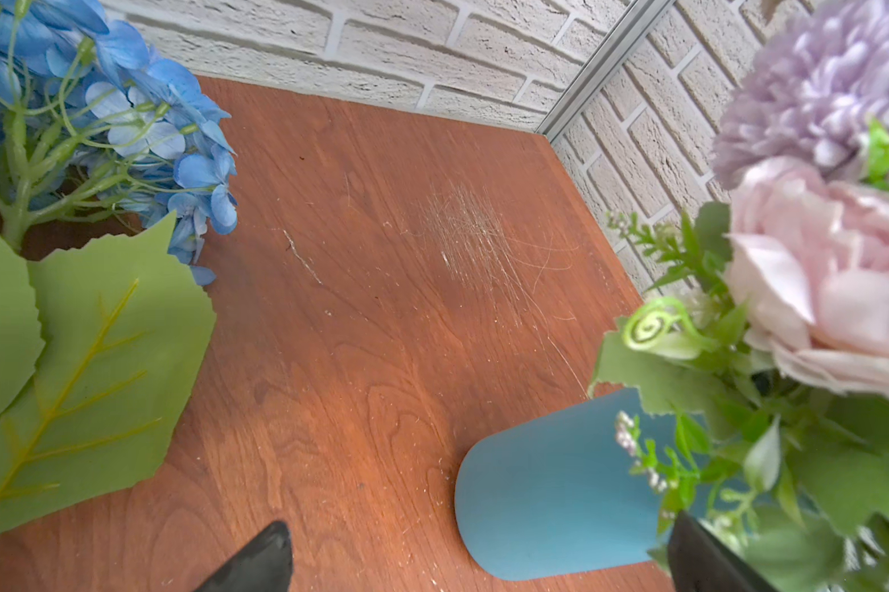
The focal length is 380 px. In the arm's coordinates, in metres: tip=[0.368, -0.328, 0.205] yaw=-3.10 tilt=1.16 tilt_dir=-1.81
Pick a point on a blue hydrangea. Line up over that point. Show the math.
Blue hydrangea: at (94, 91)
Spot straight below the gripper: (308, 581)
Offset right in the image ≈ -0.175 m
Offset up in the image ≈ 0.201 m
Image right, in the arm's axes = (cos(yaw), sin(yaw)) = (cos(-3.10), sin(-3.10)) = (-0.999, -0.042)
Image up, in the arm's axes = (-sin(yaw), cos(yaw)) = (0.042, -0.999)
Move = offset right × image right + offset up × image up = -0.175 × (-0.999, -0.042) + 0.201 × (0.042, -0.999) = (0.183, -0.193) m
New position = tip + move = (0.368, -0.328) + (0.183, -0.193) = (0.551, -0.521) m
Distance to move = √(0.183² + (-0.193)²) = 0.266 m
Lined up already (within 0.02 m)? 0.266 ≥ 0.02, so no
